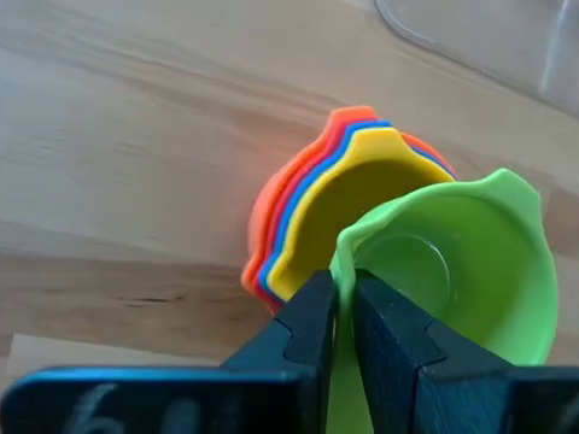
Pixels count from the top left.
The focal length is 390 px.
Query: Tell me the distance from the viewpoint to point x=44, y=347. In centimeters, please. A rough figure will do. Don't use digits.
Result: Seventeen centimetres
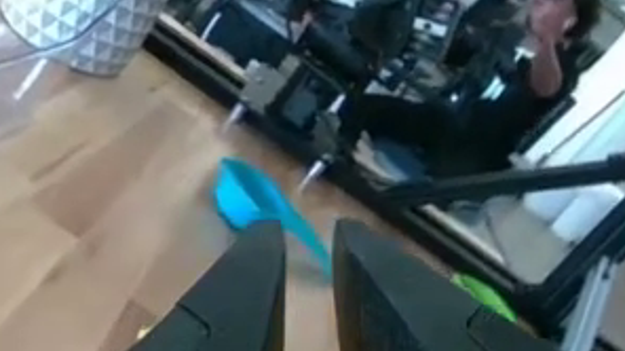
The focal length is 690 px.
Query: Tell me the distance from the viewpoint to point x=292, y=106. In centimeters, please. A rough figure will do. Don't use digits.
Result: Seventy-seven centimetres
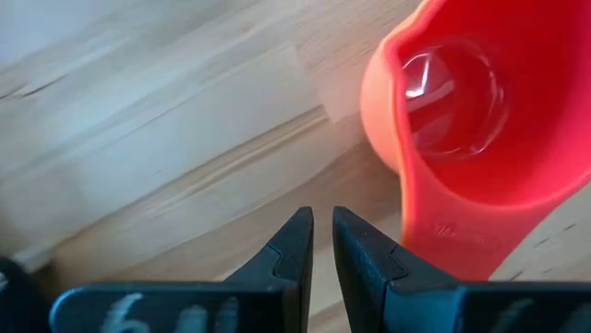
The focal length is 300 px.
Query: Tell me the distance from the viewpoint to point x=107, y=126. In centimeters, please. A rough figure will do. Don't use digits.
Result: Fourteen centimetres
